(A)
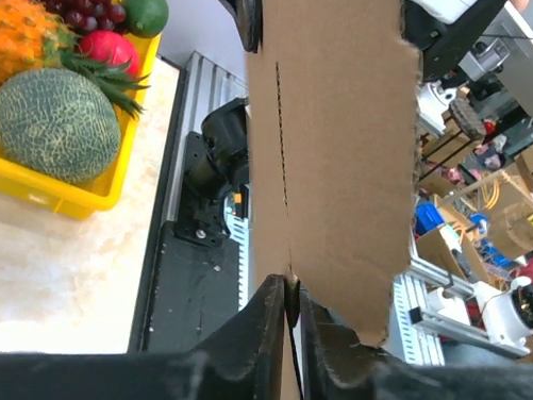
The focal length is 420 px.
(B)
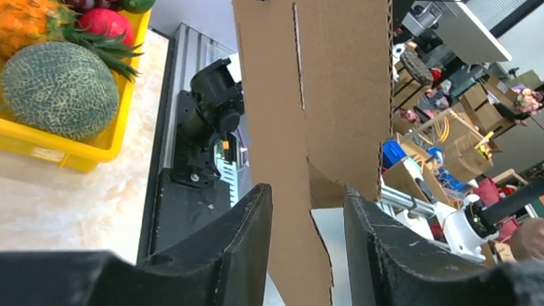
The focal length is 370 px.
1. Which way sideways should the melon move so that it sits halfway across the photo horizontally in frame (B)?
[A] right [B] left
A
